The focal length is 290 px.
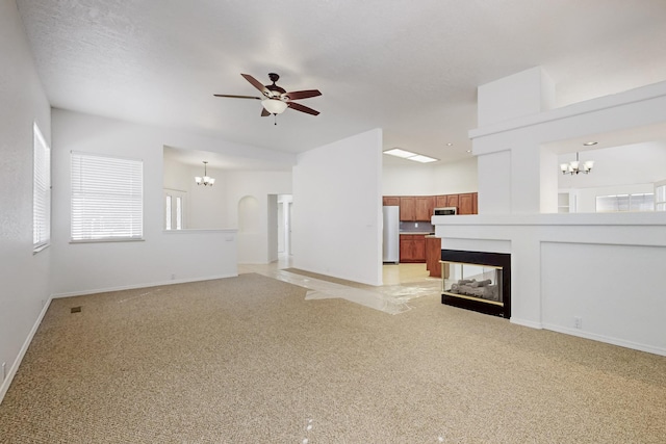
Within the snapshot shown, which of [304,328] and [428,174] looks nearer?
[304,328]

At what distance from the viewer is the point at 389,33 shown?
2.94 m

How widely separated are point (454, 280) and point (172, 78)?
4834 mm

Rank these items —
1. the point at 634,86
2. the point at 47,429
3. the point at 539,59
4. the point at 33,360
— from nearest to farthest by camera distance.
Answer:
the point at 47,429
the point at 33,360
the point at 539,59
the point at 634,86

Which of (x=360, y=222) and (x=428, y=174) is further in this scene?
(x=428, y=174)

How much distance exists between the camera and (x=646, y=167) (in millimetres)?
7219

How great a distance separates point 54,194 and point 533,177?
279 inches

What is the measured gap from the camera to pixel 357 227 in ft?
20.4

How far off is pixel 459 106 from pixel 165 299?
18.6 ft

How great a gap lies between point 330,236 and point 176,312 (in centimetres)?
369

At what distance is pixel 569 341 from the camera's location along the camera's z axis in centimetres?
303

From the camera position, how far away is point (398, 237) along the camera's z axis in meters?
9.26

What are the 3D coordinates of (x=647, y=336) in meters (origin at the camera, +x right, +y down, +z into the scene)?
(2.97, 1.08, 2.77)

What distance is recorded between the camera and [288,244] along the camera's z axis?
471 inches

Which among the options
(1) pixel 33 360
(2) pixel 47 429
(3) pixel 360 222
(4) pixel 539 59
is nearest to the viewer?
(2) pixel 47 429

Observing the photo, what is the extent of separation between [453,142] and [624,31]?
3901mm

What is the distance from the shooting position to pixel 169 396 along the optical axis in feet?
6.81

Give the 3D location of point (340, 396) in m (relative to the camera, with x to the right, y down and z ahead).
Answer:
(0.05, 1.23, 2.06)

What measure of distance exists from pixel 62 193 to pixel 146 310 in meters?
2.64

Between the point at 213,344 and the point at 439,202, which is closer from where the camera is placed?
the point at 213,344

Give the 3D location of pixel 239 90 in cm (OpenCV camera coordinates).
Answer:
(-133, -187, 419)

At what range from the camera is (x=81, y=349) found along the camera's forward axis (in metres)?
2.87

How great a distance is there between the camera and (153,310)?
4.16 meters
